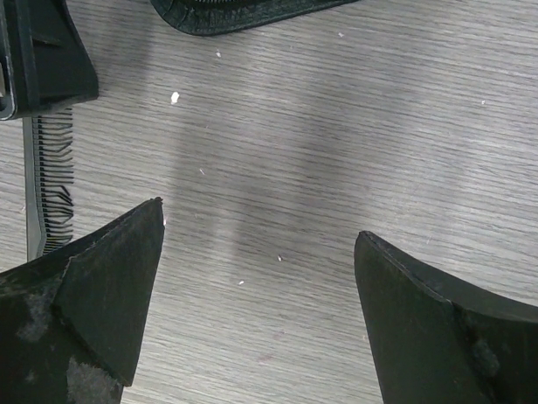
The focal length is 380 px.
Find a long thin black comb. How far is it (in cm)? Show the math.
Position in the image: (48, 128)
Edge pixels: (25, 185), (71, 183)
Size in pixels = sqrt((71 - 25)^2 + (185 - 183)^2) = 46 px
Actual size: about 2.5 cm
Distance from the camera = focal length * actual size / size in pixels = 380 * 2.5 / 46 = 20.7 cm
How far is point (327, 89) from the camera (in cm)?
17.3
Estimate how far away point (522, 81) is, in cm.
16.4
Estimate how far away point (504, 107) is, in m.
0.166
